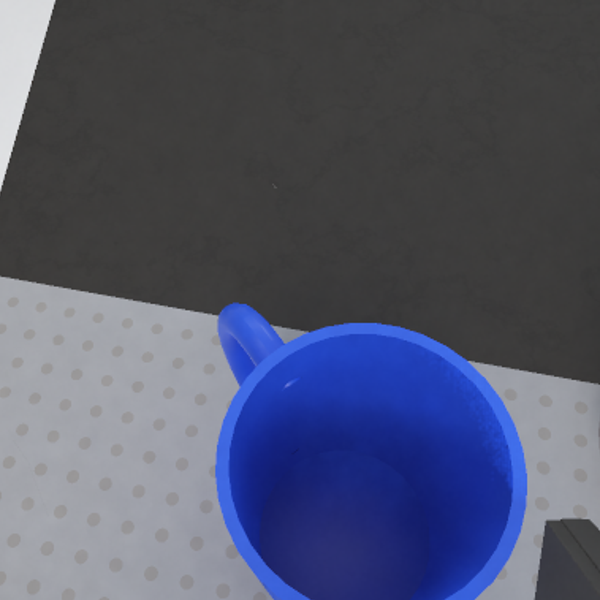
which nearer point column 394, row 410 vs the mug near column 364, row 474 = point column 394, row 410
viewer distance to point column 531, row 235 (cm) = 30.8
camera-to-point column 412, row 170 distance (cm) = 32.6
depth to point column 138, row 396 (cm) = 27.2
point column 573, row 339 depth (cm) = 28.3
